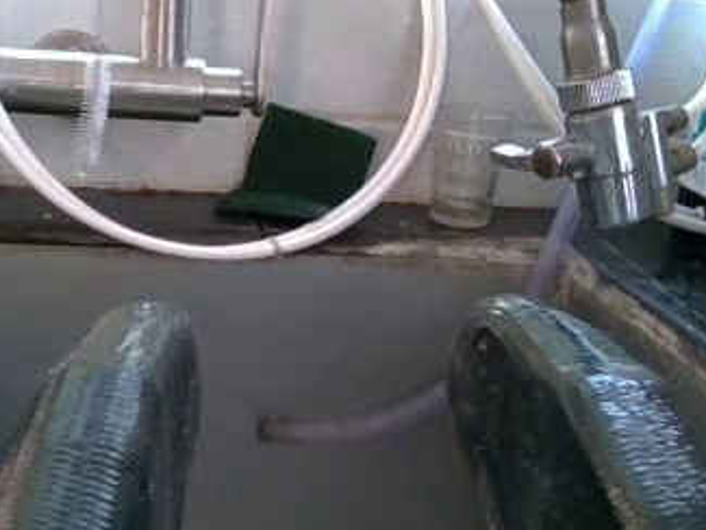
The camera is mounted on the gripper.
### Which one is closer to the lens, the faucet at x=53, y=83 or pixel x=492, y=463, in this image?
pixel x=492, y=463

